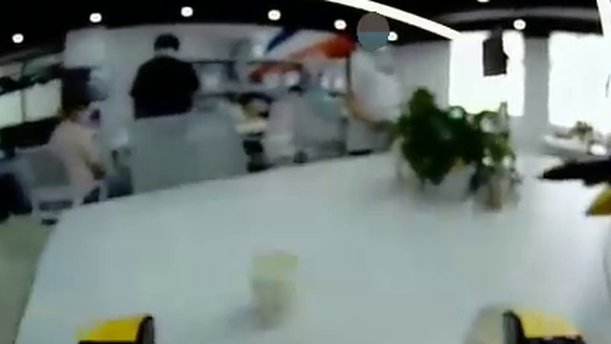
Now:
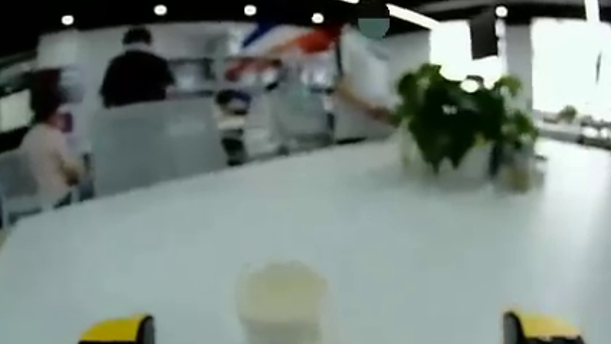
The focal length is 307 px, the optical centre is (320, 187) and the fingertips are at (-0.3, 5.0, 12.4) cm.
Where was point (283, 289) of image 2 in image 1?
[277, 268]
